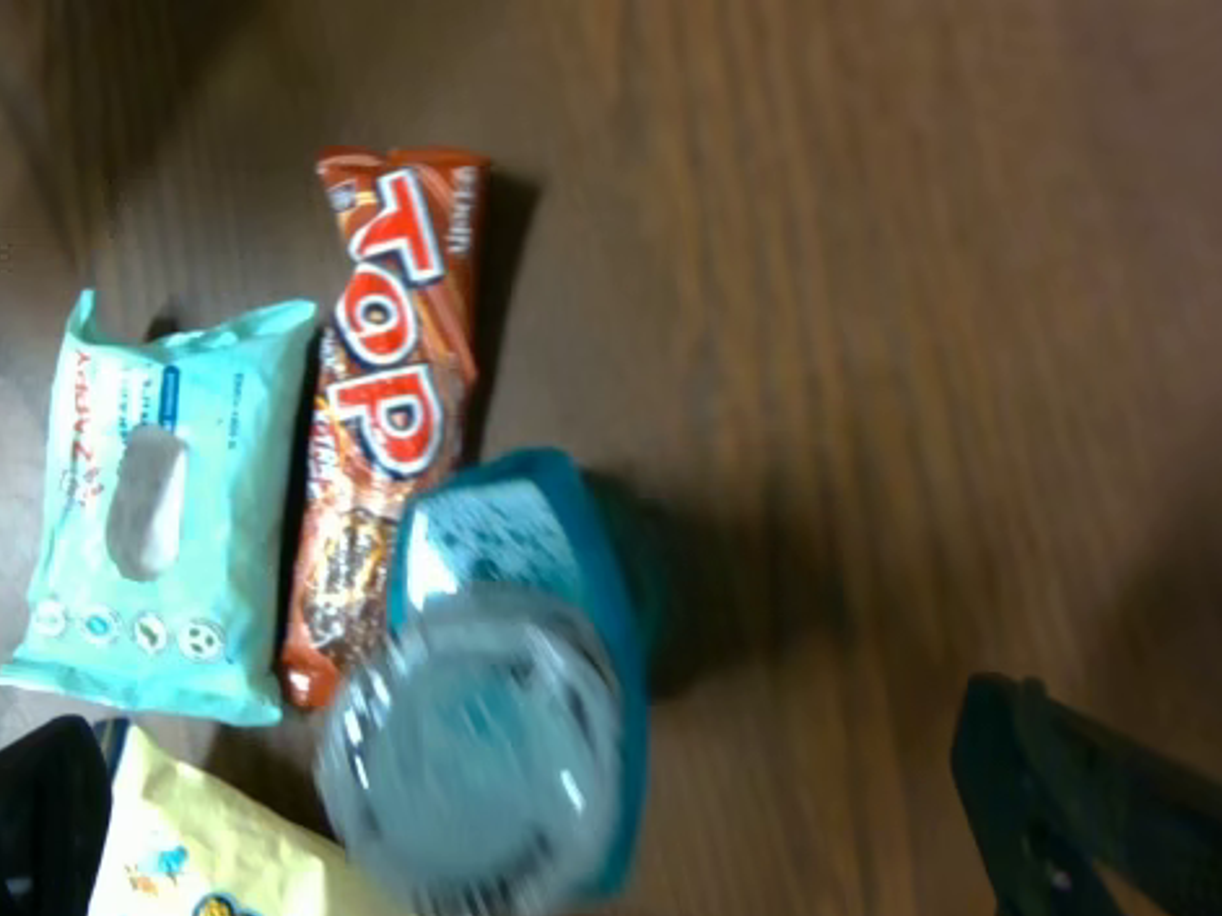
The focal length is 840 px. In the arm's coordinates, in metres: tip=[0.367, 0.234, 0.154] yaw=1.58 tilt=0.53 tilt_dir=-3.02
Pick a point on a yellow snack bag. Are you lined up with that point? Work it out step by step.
Yellow snack bag: at (214, 870)
Going straight down, the gripper lands at: (503, 766)
Error right in the image ≈ -0.086 m
Error up in the image ≈ -0.060 m
Image right, in the arm's axes = (cos(yaw), sin(yaw)) = (cos(1.58), sin(1.58)) = (-0.009, 1.000)
Image up, in the arm's axes = (-sin(yaw), cos(yaw)) = (-1.000, -0.009)
Move = error right × image right + error up × image up = -0.086 × (-0.009, 1.000) + (-0.060) × (-1.000, -0.009) = (0.061, -0.085) m
Goal = tip + move = (0.367, 0.234) + (0.061, -0.085) = (0.428, 0.149) m
Length of the move = √(0.061² + (-0.085)²) = 0.105 m
Lined up (within 0.02 m)? 0.105 ≥ 0.02, so no
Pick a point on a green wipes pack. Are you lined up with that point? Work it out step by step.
Green wipes pack: at (175, 411)
Going straight down, the gripper lands at: (503, 766)
Error right in the image ≈ -0.100 m
Error up in the image ≈ 0.062 m
Image right, in the arm's axes = (cos(yaw), sin(yaw)) = (cos(1.58), sin(1.58)) = (-0.009, 1.000)
Image up, in the arm's axes = (-sin(yaw), cos(yaw)) = (-1.000, -0.009)
Move = error right × image right + error up × image up = -0.100 × (-0.009, 1.000) + 0.062 × (-1.000, -0.009) = (-0.061, -0.101) m
Goal = tip + move = (0.367, 0.234) + (-0.061, -0.101) = (0.306, 0.133) m
Length of the move = √((-0.061)² + (-0.101)²) = 0.118 m
Lined up (within 0.02 m)? 0.118 ≥ 0.02, so no
